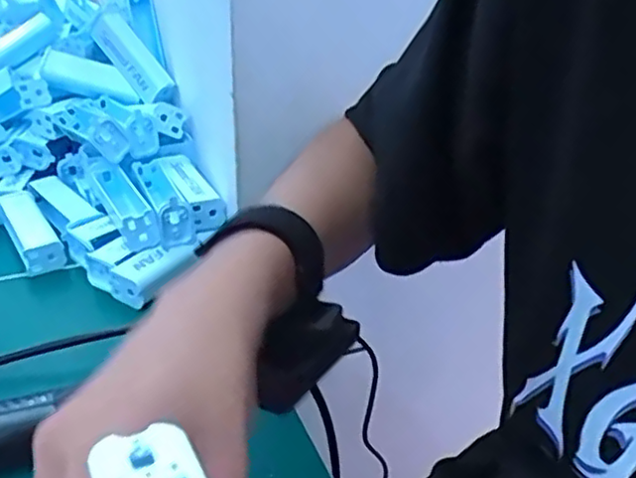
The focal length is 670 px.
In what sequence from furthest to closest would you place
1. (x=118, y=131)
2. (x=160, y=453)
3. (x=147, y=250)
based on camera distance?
(x=118, y=131) > (x=147, y=250) > (x=160, y=453)

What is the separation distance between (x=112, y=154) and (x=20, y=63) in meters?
0.275

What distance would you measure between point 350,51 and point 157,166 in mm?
208

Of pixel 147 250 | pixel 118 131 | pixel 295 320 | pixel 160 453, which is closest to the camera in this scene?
pixel 160 453

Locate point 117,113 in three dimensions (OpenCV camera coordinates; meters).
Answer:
(-0.205, -0.128, 0.665)

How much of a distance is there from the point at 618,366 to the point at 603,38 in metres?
0.128

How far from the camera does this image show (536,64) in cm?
27.2

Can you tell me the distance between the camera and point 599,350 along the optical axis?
289 millimetres

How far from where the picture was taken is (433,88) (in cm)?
32.8

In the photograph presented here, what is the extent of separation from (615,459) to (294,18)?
0.397 metres

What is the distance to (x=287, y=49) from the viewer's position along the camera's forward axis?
22.01 inches

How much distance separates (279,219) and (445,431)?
1.355 ft

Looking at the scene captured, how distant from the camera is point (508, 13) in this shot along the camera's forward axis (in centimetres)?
27.7

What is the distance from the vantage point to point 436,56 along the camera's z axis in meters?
0.325

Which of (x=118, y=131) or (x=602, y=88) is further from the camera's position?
(x=118, y=131)

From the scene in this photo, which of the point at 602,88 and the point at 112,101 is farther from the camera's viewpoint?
the point at 112,101

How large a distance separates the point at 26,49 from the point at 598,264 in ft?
2.204

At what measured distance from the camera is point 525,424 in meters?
0.357

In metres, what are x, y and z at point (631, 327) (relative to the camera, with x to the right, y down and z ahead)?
(0.120, 0.034, 0.273)

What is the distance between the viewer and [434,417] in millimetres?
662

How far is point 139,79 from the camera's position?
65.0cm

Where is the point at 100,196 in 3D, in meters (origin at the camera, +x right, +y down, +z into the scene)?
(-0.195, -0.039, 0.582)

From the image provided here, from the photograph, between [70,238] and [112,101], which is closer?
[70,238]
